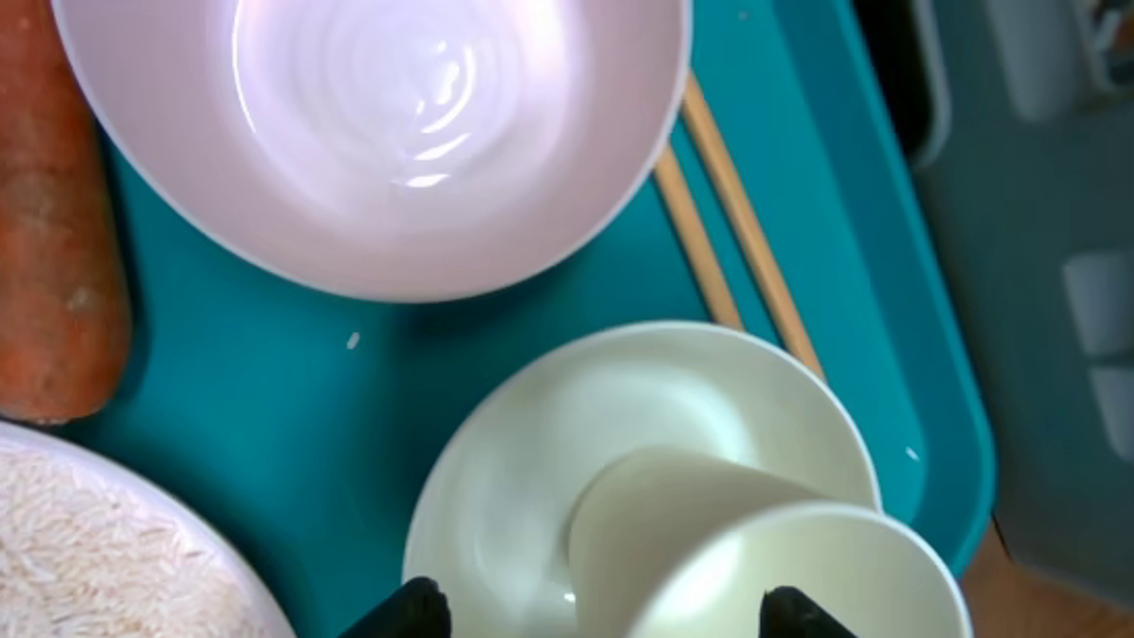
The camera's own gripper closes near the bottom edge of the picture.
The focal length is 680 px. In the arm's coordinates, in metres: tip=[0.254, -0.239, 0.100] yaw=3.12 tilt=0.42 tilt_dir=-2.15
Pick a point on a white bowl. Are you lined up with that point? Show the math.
White bowl: at (497, 495)
Spot straight below the gripper: (523, 466)
Gap right in the picture ≈ -0.007 m
Gap up in the picture ≈ -0.007 m
Picture right, in the arm's axes = (cos(yaw), sin(yaw)) = (cos(3.12), sin(3.12)) = (-1.000, 0.022)
Picture up, in the arm's axes = (-sin(yaw), cos(yaw)) = (-0.022, -1.000)
Move = gap right × picture right + gap up × picture up = -0.007 × (-1.000, 0.022) + (-0.007) × (-0.022, -1.000) = (0.007, 0.007) m
New position = tip + move = (0.254, -0.239) + (0.007, 0.007) = (0.261, -0.232) m
Distance to move = √(0.007² + 0.007²) = 0.010 m
Lined up (within 0.02 m)? 0.010 < 0.02, so yes
